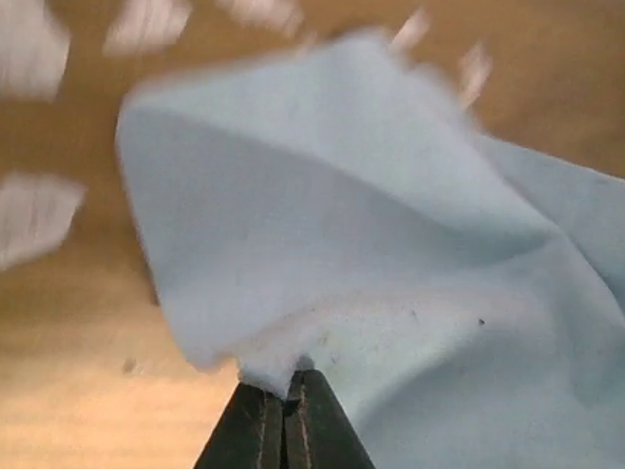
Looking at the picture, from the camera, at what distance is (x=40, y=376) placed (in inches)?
4.95

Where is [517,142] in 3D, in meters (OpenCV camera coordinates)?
(0.060, -0.027, 0.177)

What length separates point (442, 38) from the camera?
0.514ft

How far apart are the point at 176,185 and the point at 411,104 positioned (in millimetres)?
64

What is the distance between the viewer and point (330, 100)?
0.145 meters

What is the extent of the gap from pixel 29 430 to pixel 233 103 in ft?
0.274

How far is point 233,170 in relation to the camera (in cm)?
13.7

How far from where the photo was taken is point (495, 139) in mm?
170

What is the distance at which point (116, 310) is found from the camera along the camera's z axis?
13.1cm

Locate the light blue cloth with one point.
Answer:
(407, 283)

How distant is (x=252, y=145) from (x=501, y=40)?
3.12 inches

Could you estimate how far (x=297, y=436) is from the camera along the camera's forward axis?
7.5cm

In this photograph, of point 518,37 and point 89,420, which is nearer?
point 89,420

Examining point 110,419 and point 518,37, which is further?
point 518,37

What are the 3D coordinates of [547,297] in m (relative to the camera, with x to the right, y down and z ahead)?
(0.071, 0.019, 0.186)

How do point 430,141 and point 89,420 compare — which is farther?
point 430,141

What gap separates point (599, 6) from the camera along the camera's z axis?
7.12 inches

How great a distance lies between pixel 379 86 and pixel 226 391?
8.4 centimetres
